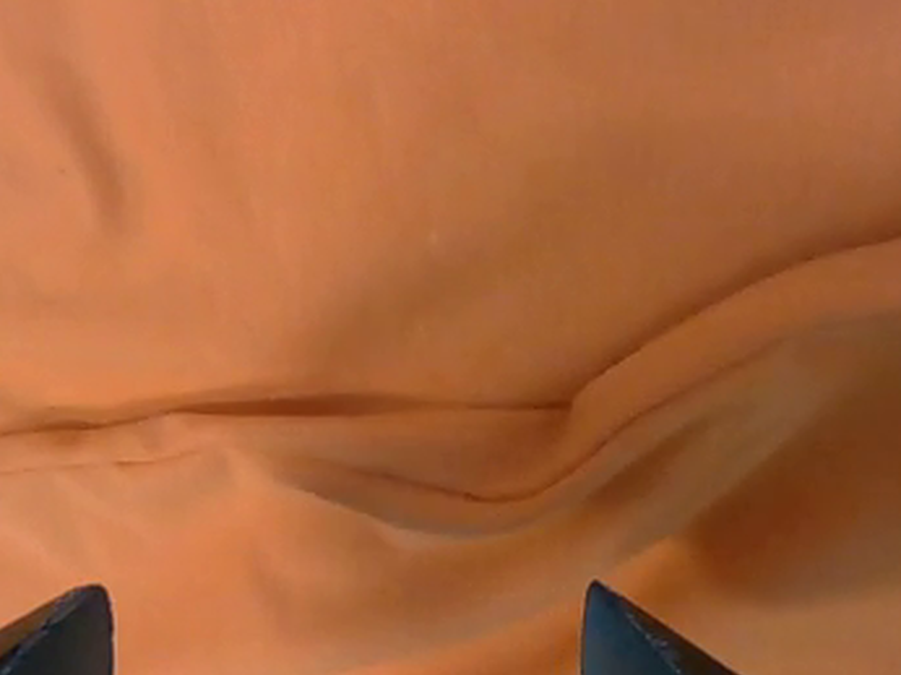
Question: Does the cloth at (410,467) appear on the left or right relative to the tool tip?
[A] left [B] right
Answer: B

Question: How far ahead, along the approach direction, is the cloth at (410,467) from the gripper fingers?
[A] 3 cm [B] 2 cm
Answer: A

